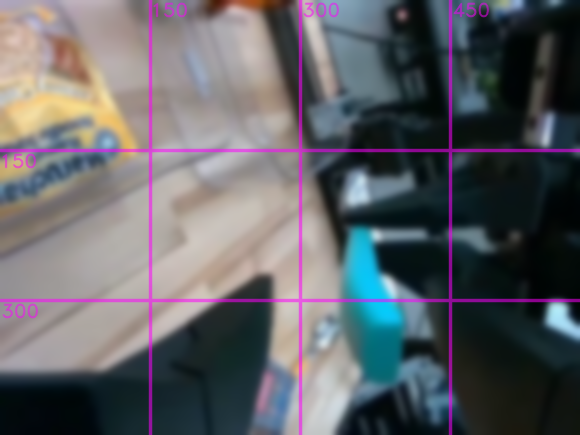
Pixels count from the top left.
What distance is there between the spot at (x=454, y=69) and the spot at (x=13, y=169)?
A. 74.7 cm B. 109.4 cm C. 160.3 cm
B.
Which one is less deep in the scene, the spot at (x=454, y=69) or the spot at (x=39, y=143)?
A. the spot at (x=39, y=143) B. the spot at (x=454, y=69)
A.
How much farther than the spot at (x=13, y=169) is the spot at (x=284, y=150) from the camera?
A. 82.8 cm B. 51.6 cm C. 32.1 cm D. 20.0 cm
C.
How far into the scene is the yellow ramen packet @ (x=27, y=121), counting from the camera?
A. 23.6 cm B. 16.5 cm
A.
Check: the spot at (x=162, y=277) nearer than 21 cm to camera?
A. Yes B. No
B.
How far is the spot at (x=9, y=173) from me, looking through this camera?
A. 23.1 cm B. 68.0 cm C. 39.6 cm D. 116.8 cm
A.
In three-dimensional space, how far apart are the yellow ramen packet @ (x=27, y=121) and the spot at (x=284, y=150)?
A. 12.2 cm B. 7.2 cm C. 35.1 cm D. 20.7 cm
C.
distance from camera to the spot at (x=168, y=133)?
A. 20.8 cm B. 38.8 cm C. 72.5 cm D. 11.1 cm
B.
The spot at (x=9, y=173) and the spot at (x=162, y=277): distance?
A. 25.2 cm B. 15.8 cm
B.
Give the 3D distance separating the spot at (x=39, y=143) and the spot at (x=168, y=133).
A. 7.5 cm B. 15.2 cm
B.
